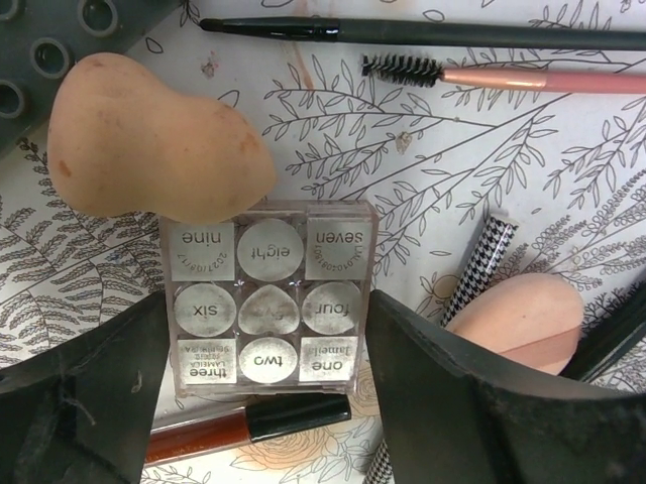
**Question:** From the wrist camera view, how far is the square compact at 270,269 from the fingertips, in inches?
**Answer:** about 1.0in

